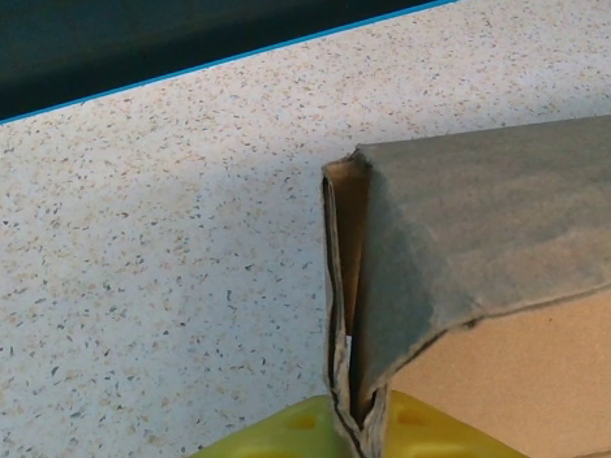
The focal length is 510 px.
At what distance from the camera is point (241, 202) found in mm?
295

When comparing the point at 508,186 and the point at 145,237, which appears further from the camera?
the point at 145,237

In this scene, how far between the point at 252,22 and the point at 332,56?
0.215 feet

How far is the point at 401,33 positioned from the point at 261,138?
14.6 cm

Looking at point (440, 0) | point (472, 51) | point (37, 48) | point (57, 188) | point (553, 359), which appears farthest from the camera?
point (440, 0)

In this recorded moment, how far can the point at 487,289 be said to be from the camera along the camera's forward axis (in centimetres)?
5.9

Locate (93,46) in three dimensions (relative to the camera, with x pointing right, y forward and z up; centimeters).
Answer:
(-13.9, 34.7, 12.0)

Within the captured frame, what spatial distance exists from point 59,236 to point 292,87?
0.172 meters

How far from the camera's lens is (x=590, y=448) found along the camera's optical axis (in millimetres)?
190

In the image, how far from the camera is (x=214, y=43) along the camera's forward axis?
37.8cm

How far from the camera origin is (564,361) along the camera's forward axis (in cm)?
16.0

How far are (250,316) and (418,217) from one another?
0.193m

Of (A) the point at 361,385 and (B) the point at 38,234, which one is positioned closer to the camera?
(A) the point at 361,385

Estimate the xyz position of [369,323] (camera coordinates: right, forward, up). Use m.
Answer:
(0.010, 0.075, -0.014)

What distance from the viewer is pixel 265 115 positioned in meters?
0.335

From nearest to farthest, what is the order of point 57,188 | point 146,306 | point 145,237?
1. point 146,306
2. point 145,237
3. point 57,188

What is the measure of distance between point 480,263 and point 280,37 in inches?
14.49

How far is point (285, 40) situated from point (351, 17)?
0.057m

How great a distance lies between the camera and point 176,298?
263 millimetres

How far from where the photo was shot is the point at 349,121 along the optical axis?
32.8 cm

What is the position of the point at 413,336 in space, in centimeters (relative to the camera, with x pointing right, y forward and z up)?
(1.3, 6.2, -1.3)

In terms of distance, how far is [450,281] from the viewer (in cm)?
6.1

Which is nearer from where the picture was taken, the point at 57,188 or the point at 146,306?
the point at 146,306
